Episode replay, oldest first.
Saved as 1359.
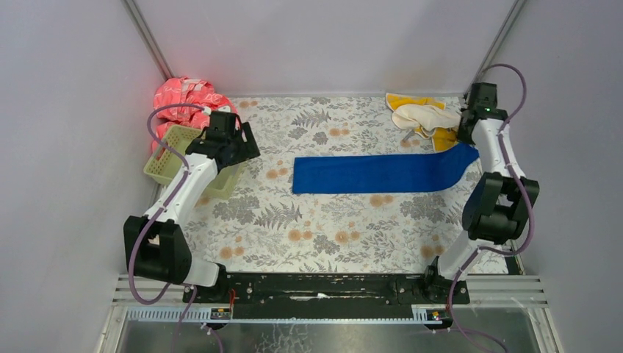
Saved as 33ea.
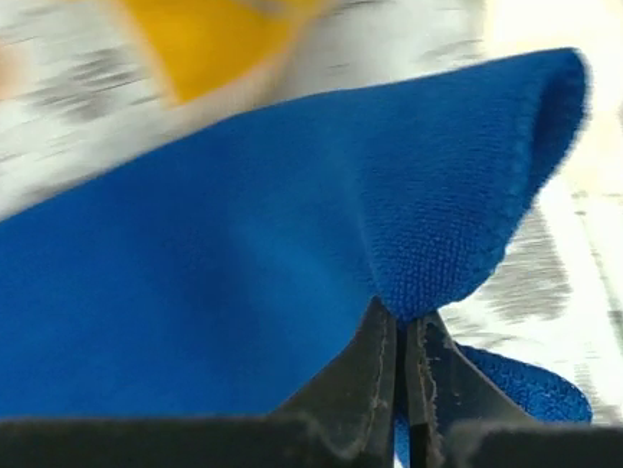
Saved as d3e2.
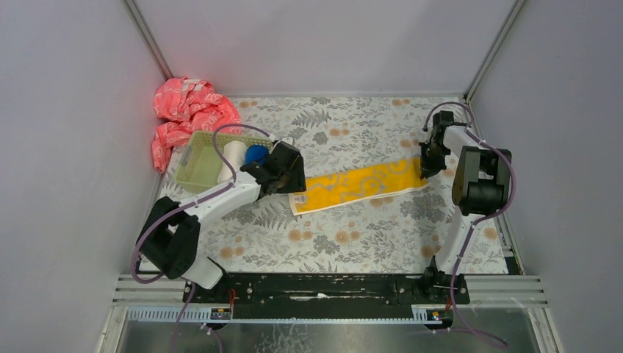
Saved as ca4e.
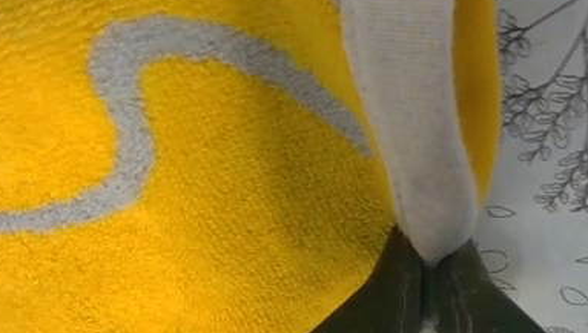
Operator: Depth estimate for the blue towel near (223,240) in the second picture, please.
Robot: 0.285 m.
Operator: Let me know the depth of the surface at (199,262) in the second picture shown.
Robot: 0.287 m.
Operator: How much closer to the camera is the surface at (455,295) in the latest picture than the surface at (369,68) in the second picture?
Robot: 0.183 m.
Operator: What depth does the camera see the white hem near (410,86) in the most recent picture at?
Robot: 0.109 m.
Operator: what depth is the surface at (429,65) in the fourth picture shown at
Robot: 0.106 m.
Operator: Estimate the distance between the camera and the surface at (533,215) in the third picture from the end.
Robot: 0.298 m.
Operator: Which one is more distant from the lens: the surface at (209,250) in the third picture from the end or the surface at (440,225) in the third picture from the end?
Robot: The surface at (209,250) in the third picture from the end.
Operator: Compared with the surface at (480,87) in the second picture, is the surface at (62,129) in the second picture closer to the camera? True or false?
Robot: False.
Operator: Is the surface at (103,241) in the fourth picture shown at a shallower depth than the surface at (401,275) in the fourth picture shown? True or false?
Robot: False.
